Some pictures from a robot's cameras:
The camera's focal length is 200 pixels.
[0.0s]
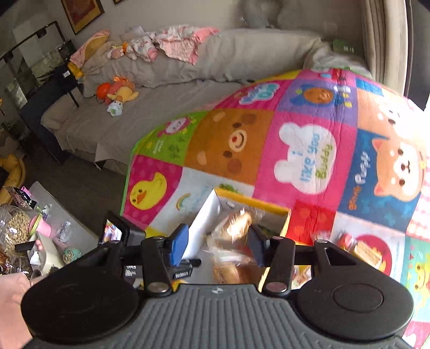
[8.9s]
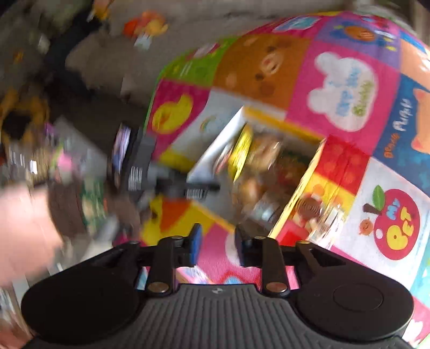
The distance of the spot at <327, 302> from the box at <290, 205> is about 23.6 cm.
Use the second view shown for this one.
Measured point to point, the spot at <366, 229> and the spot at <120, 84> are 148.5 cm apart.
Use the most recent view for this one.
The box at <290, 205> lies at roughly 27.0 cm from the camera.
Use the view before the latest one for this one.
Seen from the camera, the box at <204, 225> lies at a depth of 40.1 cm.
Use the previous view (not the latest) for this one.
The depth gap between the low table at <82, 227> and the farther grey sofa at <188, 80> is 49.6 cm.
